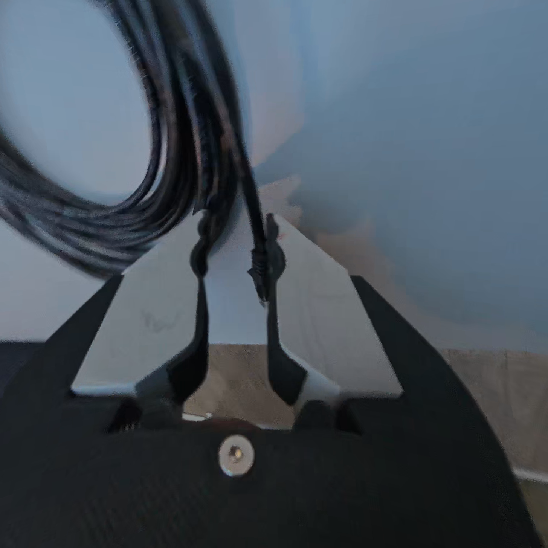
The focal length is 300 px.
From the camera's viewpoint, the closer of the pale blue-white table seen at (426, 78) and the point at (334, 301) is the point at (334, 301).
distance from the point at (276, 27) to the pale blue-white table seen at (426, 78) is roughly 58 millimetres
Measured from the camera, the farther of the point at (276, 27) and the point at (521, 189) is the point at (521, 189).
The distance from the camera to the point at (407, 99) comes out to 115 millimetres.
